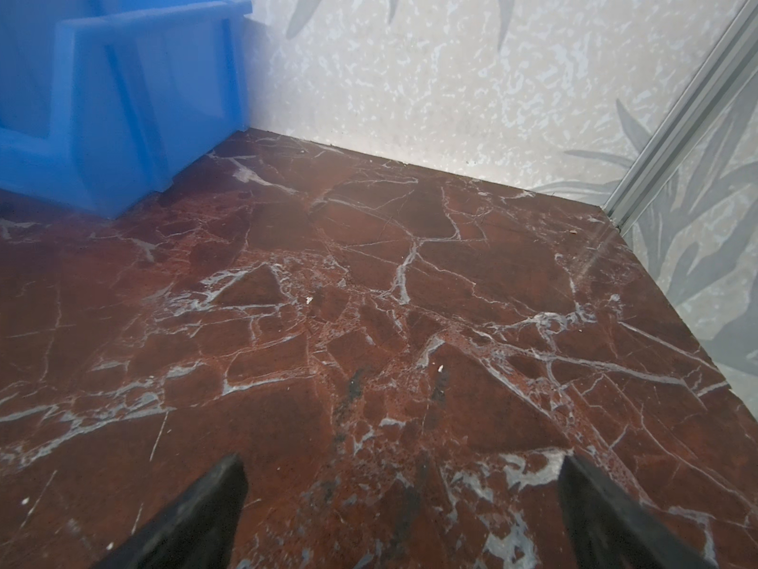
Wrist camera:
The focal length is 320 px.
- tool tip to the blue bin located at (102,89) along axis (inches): 6.5
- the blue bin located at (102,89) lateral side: left
